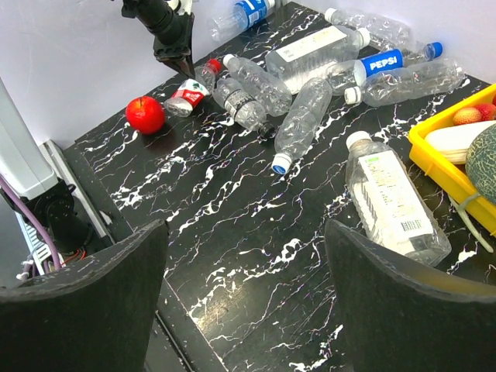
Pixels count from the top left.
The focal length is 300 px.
Q1. Which side of the white cap near (x=281, y=164), left or right, should a spoon go if it must sit between the white cap near (x=281, y=164) and the labelled bottle near (x=398, y=221) in the picture?
A1. right

Q2. With y measured downward from the top of the image, whose center has the lower y number, the white cap near (x=281, y=164) or the labelled bottle near (x=398, y=221)?
A2. the white cap

Q3. If the column index for the labelled bottle near (x=398, y=221) were accidentally copied from the white cap near (x=281, y=164), would it be too small or too large, with columns numbered left to right?
A3. too small

